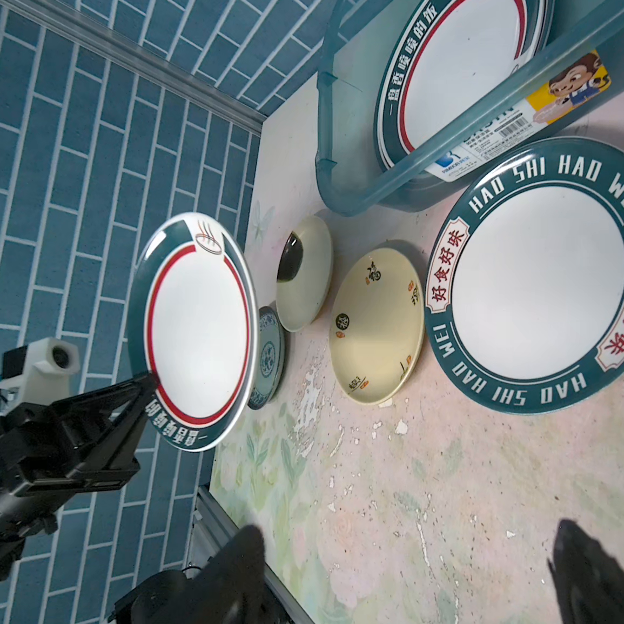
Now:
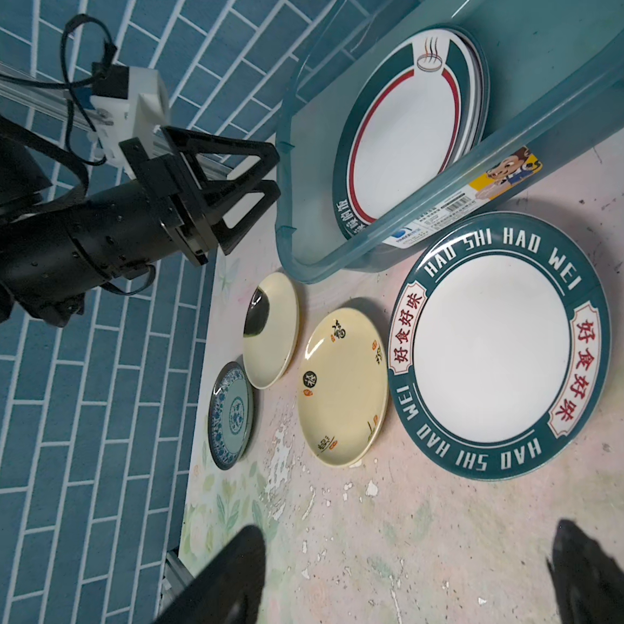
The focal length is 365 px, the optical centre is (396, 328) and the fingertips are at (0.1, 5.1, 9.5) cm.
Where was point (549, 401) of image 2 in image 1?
[598, 336]
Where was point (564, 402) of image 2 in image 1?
[615, 336]
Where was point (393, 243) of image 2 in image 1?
[438, 174]
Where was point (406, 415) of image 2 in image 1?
[441, 353]
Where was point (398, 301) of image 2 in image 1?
[439, 239]
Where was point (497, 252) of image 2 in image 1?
[550, 183]
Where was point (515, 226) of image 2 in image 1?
[574, 152]
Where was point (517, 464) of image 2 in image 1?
[559, 398]
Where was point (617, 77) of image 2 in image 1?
out of view
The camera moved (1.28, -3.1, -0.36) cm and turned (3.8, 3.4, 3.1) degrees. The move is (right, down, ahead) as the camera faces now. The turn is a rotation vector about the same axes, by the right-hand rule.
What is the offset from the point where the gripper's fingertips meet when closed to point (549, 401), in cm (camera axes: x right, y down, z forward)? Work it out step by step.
Match in image 1: (598, 336)
Lens distortion: small, but non-square pixels can throw off triangulation
Depth ≈ 24.0 cm
Right of the camera ≈ 10.0 cm
Down from the camera ≈ 4.5 cm
From the fingertips = (right, down, depth) − fingertips = (10.0, 4.5, 24.0) − (0.1, 5.1, 9.5) = (9.9, -0.6, 14.5) cm
Between the fingers? no
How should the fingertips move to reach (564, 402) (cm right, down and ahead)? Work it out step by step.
Match in image 1: (615, 336)
Lens distortion: small, but non-square pixels can throw off triangulation
Depth ≈ 23.1 cm
Right of the camera ≈ 10.6 cm
Down from the camera ≈ 4.4 cm
From the fingertips = (right, down, depth) − fingertips = (10.6, 4.4, 23.1) − (0.1, 5.1, 9.5) = (10.5, -0.7, 13.6) cm
Between the fingers? no
